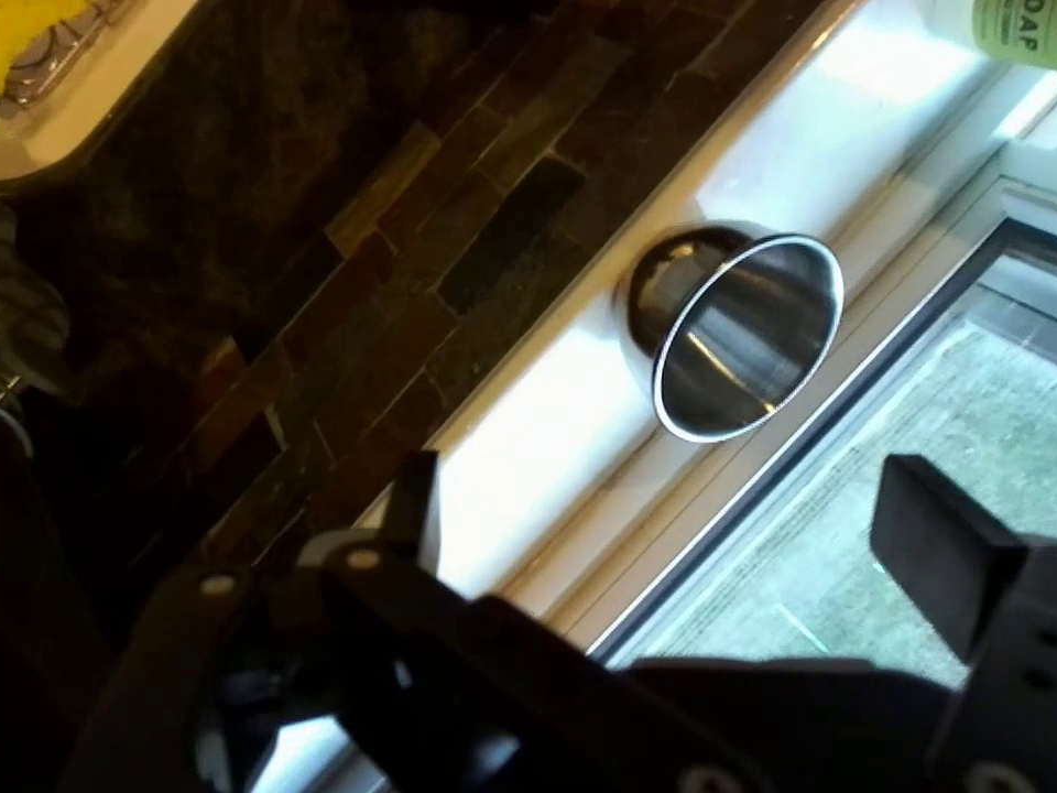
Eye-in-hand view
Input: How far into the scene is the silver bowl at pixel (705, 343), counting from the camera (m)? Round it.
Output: 0.36 m
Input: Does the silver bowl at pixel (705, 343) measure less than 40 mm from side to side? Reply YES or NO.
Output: NO
